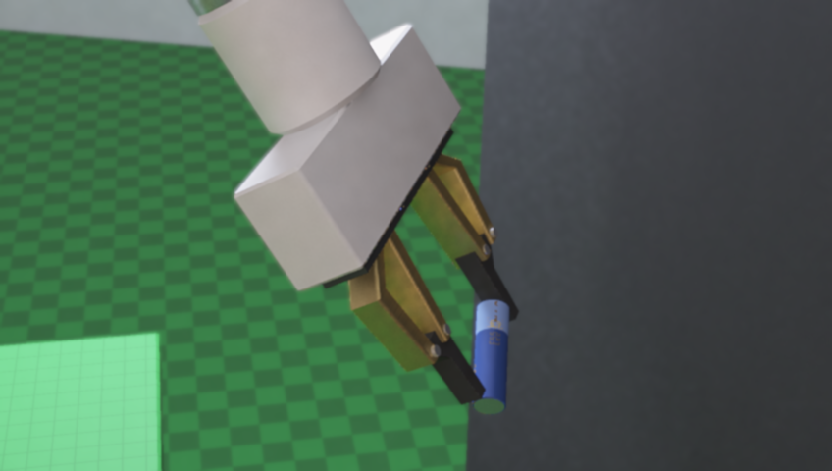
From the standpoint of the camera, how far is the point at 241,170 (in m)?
2.754

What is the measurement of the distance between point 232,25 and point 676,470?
9.86 inches

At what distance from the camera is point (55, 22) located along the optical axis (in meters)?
3.332

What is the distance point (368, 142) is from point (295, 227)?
5.2cm

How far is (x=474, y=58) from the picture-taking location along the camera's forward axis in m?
3.202

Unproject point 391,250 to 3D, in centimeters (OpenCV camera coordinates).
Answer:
(-0.9, 0.6, 52.3)

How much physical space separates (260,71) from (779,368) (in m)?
0.218

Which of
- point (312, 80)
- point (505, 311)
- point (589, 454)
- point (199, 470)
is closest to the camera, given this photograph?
point (312, 80)

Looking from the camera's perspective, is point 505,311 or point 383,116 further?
point 505,311

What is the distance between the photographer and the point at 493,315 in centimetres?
57.8

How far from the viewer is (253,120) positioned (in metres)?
2.953

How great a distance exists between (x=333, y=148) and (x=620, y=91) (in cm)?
14.7

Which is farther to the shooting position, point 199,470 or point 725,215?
point 199,470

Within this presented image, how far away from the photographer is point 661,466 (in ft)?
1.830

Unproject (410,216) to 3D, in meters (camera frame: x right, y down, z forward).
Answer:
(-0.011, -0.038, 2.605)

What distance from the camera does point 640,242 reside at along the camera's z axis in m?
0.564

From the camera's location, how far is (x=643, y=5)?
0.538 metres

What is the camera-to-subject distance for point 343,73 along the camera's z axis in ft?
1.658

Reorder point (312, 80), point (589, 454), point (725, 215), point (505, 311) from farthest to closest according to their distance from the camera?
point (589, 454)
point (505, 311)
point (312, 80)
point (725, 215)

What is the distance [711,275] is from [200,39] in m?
2.922

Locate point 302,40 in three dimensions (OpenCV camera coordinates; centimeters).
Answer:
(-4.2, -7.3, 49.7)

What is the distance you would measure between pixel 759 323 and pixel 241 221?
2179 mm

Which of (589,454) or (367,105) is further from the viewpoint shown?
(589,454)
